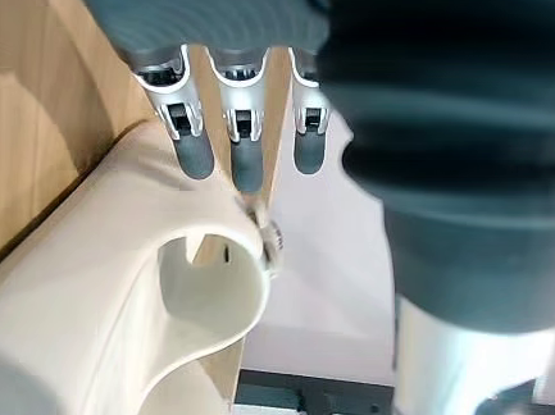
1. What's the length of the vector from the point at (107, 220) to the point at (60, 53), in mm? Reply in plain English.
The straight-line distance between the point at (107, 220) and the point at (60, 53) is 47 millimetres.
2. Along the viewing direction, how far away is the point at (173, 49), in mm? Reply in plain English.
The depth of the point at (173, 49) is 89 millimetres.
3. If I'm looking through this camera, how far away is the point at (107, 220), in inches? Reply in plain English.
The point at (107, 220) has a depth from the camera of 5 inches.
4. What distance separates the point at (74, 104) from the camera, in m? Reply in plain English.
In camera coordinates, the point at (74, 104) has a depth of 0.13 metres.
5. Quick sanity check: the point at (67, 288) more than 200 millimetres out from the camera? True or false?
false
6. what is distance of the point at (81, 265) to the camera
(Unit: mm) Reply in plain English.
Along the camera's viewing axis, the point at (81, 265) is 103 millimetres out.
